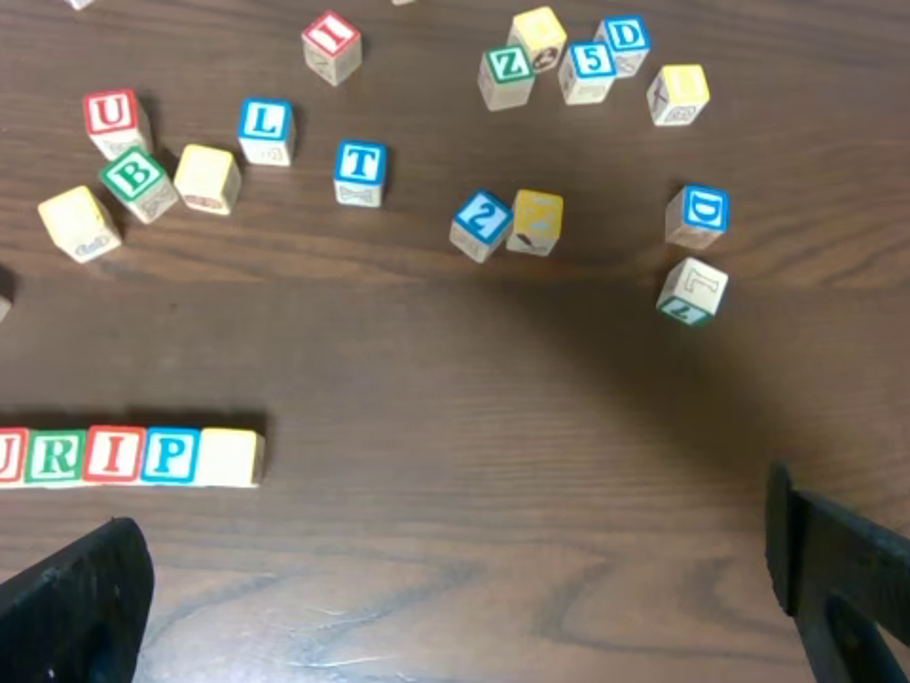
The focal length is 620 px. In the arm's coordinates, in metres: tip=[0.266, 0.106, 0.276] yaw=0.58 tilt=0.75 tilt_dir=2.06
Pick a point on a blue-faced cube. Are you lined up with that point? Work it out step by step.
Blue-faced cube: pixel (363, 154)
Where the gripper would land, going straight down: (406, 548)
Offset right in the picture: about -0.036 m
Offset up in the picture: about 0.241 m
Picture right, in the arm's axes = (cos(yaw), sin(yaw)) = (cos(0.58), sin(0.58)) = (0.836, 0.548)
Picture up, in the arm's axes = (-sin(yaw), cos(yaw)) = (-0.548, 0.836)
Move = offset right * picture right + offset up * picture up = -0.036 * (0.836, 0.548) + 0.241 * (-0.548, 0.836) = (-0.162, 0.182) m
Goal = tip + move = (0.266, 0.106) + (-0.162, 0.182) = (0.104, 0.288) m
Length of the move = sqrt((-0.162)^2 + 0.182^2) = 0.244 m
Lined up (within 0.02 m)? 0.244 >= 0.02, so no
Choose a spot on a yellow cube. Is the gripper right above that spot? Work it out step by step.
Yellow cube: pixel (535, 207)
Where the gripper would land, going straight down: (406, 548)
Offset right in the picture: about 0.077 m
Offset up in the picture: about 0.210 m
Picture right, in the arm's axes = (cos(yaw), sin(yaw)) = (cos(0.58), sin(0.58)) = (0.836, 0.548)
Picture up, in the arm's axes = (-sin(yaw), cos(yaw)) = (-0.548, 0.836)
Move = offset right * picture right + offset up * picture up = 0.077 * (0.836, 0.548) + 0.210 * (-0.548, 0.836) = (-0.051, 0.218) m
Goal = tip + move = (0.266, 0.106) + (-0.051, 0.218) = (0.215, 0.324) m
Length of the move = sqrt((-0.051)^2 + 0.218^2) = 0.224 m
Lined up (within 0.02 m)? 0.224 >= 0.02, so no
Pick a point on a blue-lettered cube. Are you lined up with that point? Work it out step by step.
Blue-lettered cube: pixel (694, 217)
Where the gripper would land, going straight down: (406, 548)
Offset right in the picture: about 0.186 m
Offset up in the picture: about 0.211 m
Picture right, in the arm's axes = (cos(yaw), sin(yaw)) = (cos(0.58), sin(0.58)) = (0.836, 0.548)
Picture up, in the arm's axes = (-sin(yaw), cos(yaw)) = (-0.548, 0.836)
Move = offset right * picture right + offset up * picture up = 0.186 * (0.836, 0.548) + 0.211 * (-0.548, 0.836) = (0.040, 0.278) m
Goal = tip + move = (0.266, 0.106) + (0.040, 0.278) = (0.306, 0.384) m
Length of the move = sqrt(0.040^2 + 0.278^2) = 0.281 m
Lined up (within 0.02 m)? 0.281 >= 0.02, so no
